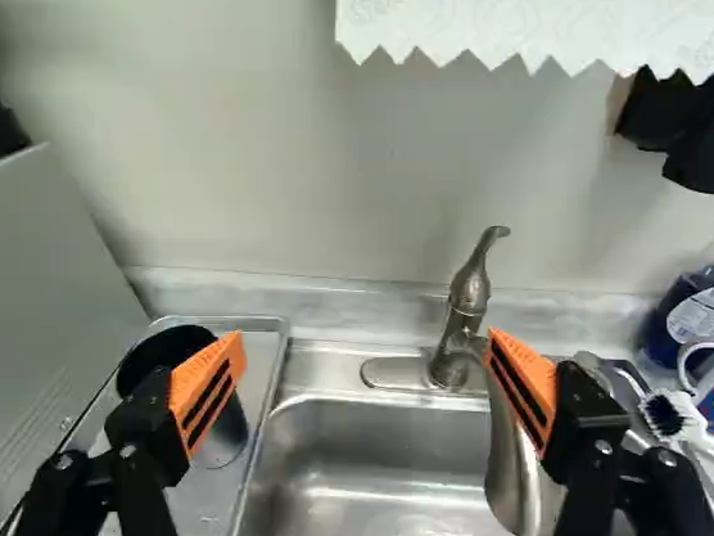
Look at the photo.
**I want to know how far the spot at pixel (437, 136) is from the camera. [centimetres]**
35.9 centimetres

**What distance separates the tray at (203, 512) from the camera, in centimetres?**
32.5 centimetres

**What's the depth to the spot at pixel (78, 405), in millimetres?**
382 millimetres

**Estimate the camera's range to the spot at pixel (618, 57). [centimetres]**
14.4 centimetres

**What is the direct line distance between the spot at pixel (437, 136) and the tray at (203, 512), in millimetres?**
491 millimetres

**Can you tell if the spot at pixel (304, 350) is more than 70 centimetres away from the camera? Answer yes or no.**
No

